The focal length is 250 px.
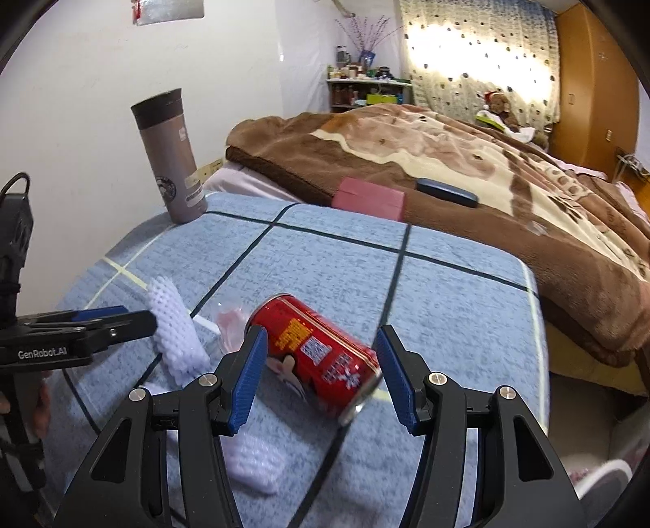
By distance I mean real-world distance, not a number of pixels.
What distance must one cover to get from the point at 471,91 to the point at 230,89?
1.994 metres

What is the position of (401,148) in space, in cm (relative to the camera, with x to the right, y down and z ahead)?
(23.2, -34.2, 62.4)

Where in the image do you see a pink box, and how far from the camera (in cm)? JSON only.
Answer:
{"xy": [368, 199], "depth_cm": 33.9}

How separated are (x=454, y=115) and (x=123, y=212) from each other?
8.375ft

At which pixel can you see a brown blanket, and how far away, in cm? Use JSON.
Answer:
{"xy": [467, 171], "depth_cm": 56.8}

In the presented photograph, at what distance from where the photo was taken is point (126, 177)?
30.19 inches

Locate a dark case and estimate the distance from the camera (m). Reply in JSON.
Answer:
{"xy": [447, 191], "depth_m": 0.455}

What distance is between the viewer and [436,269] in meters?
0.235

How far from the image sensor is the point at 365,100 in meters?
1.806

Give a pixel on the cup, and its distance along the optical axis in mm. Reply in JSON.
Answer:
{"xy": [232, 329], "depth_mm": 178}

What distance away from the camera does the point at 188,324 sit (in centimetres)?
17.5

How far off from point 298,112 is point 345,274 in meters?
1.824

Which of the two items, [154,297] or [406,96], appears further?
[406,96]

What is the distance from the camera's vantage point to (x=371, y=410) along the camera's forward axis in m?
0.144

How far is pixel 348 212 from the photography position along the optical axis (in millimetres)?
324

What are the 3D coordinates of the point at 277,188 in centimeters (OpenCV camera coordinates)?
(-8.4, -16.3, 47.9)

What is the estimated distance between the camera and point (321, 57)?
5.074ft

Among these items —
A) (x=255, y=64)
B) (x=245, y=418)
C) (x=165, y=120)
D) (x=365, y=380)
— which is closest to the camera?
(x=245, y=418)

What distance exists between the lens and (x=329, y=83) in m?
1.771

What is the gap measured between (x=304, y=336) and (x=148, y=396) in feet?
0.295

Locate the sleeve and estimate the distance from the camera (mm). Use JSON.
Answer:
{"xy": [177, 337], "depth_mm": 158}

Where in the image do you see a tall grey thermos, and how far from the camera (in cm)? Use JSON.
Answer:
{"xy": [171, 156], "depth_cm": 26.3}

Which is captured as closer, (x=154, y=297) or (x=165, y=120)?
(x=154, y=297)
